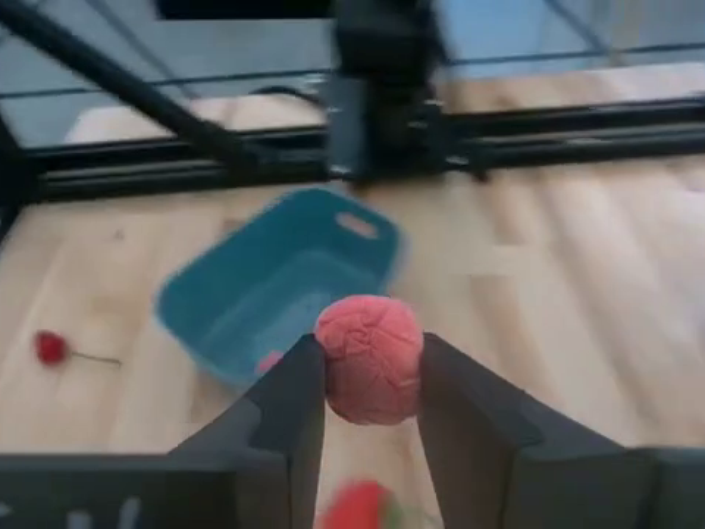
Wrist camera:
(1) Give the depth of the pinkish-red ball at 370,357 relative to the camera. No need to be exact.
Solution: 4 in.
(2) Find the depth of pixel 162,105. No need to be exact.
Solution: 15 in.
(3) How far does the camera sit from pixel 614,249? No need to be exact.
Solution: 15 in.
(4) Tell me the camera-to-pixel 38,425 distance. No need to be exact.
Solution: 12 in.
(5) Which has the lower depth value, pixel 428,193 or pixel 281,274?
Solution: Pixel 281,274.
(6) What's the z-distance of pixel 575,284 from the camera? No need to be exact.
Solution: 14 in.
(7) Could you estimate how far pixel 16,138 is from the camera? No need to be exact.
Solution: 16 in.
